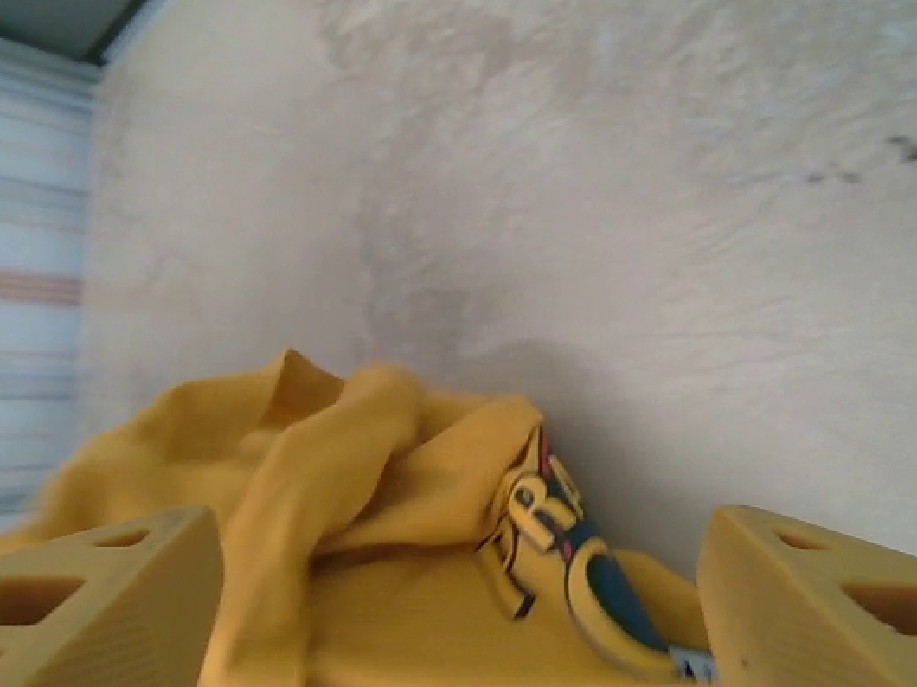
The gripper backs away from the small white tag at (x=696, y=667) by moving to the left.
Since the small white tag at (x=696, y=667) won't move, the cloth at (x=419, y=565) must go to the right in the image to meet it.
